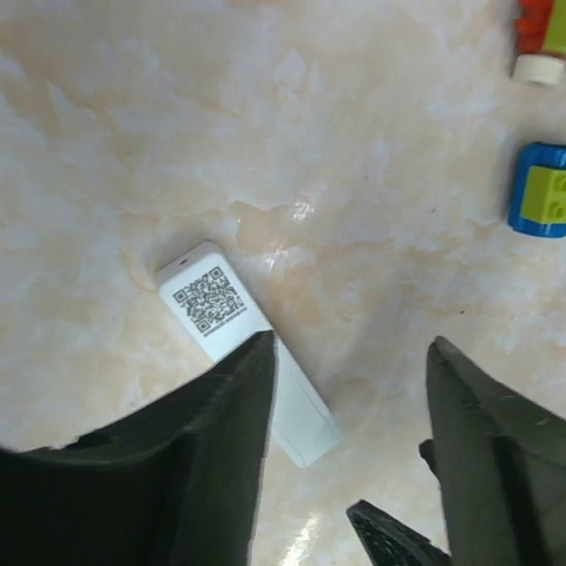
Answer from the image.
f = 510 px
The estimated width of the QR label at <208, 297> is 25mm.
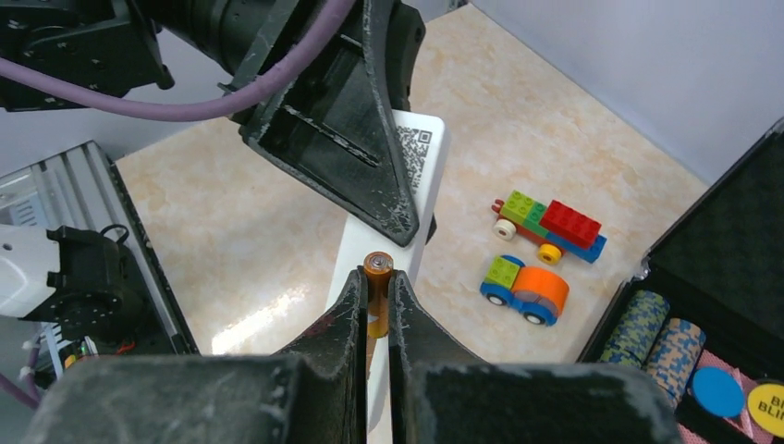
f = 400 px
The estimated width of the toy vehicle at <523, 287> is 57mm.
